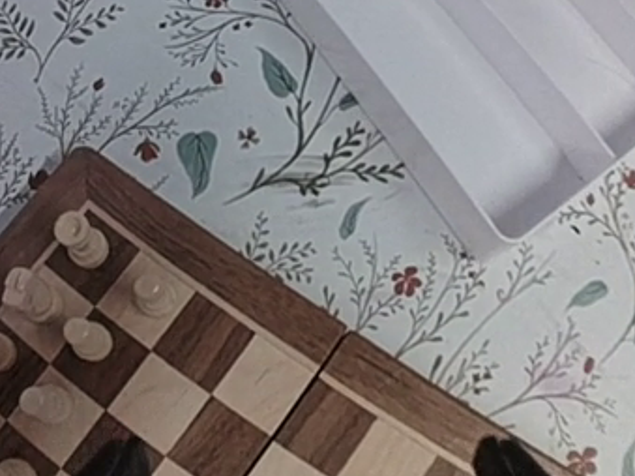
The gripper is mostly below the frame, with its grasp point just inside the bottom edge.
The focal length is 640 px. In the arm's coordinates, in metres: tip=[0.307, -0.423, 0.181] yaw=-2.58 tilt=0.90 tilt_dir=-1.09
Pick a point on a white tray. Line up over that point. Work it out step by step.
White tray: pixel (504, 51)
Where the gripper would land: (274, 451)
Error right in the picture ≈ 0.118 m
Error up in the picture ≈ 0.194 m
Picture right, in the arm's axes = (cos(yaw), sin(yaw)) = (cos(-2.58), sin(-2.58)) = (-0.846, -0.533)
Picture up, in the arm's axes = (-sin(yaw), cos(yaw)) = (0.533, -0.846)
Move = error right * picture right + error up * picture up = 0.118 * (-0.846, -0.533) + 0.194 * (0.533, -0.846) = (0.004, -0.227) m
New position = tip + move = (0.307, -0.423) + (0.004, -0.227) = (0.311, -0.650) m
Length of the move = sqrt(0.004^2 + (-0.227)^2) = 0.227 m
Lined up before moving (within 0.02 m)? 0.227 >= 0.02, so no
